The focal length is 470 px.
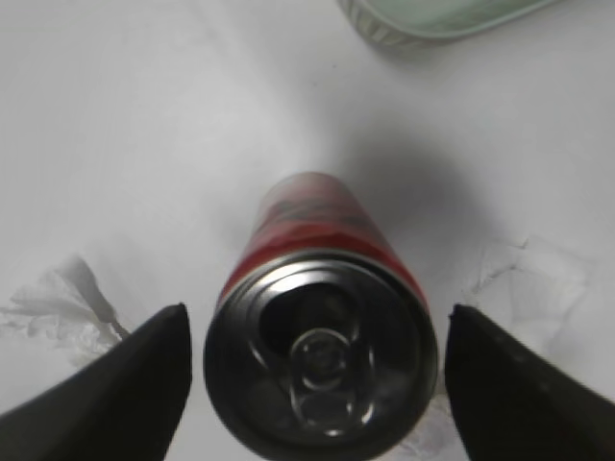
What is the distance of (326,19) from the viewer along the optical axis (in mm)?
231

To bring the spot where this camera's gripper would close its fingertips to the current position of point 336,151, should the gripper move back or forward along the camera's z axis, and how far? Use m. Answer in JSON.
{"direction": "forward", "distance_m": 0.121}

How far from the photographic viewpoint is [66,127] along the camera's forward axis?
237mm

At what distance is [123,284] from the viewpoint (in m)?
0.251

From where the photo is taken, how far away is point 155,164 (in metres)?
0.241

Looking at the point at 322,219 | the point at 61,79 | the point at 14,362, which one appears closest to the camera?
the point at 322,219

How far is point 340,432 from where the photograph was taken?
0.368 feet

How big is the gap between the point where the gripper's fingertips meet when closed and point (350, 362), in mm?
14

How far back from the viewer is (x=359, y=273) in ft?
0.350

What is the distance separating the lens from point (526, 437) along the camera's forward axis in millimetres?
81

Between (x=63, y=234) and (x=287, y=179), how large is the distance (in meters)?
0.119

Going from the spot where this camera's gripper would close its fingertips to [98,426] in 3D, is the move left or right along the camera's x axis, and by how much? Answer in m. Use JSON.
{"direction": "left", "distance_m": 0.034}

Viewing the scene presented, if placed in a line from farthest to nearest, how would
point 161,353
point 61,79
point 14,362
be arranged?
1. point 14,362
2. point 61,79
3. point 161,353

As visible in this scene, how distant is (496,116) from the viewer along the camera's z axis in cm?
24.1

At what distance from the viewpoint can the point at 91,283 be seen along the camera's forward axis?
0.248 meters

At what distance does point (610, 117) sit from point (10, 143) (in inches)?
11.91

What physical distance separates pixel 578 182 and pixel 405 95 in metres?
0.102

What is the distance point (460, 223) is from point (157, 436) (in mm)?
192

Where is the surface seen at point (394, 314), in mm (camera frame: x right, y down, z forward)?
(20, 23, 108)

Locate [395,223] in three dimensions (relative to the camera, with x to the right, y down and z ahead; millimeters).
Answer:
(46, 5, 249)

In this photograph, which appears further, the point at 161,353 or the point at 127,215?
the point at 127,215

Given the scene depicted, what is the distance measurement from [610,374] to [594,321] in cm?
3.4

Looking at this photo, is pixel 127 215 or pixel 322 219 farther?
pixel 127 215

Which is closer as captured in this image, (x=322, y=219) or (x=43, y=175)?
(x=322, y=219)

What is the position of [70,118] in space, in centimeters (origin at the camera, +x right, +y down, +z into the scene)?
(-11.8, -4.8, 23.6)

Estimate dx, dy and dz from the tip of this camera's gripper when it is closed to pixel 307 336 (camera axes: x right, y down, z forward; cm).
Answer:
(-0.2, -0.4, -1.3)

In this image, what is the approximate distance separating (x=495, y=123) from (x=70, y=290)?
22.7 centimetres
